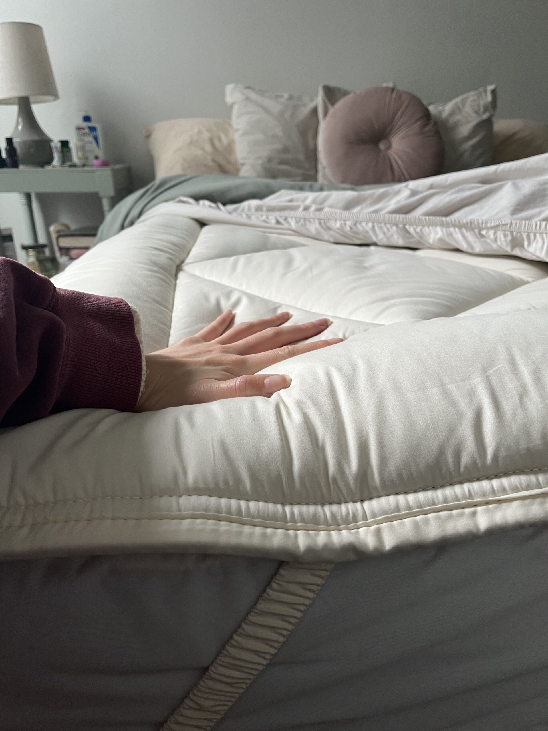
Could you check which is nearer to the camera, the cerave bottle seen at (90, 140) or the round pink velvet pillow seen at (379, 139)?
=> the round pink velvet pillow
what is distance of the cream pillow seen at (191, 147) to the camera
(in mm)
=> 2501 mm
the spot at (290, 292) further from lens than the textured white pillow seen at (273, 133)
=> nope
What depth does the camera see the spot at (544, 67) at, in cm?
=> 265.6 cm
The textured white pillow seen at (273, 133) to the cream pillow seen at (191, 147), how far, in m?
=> 0.307 m
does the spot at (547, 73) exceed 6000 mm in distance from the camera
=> nope
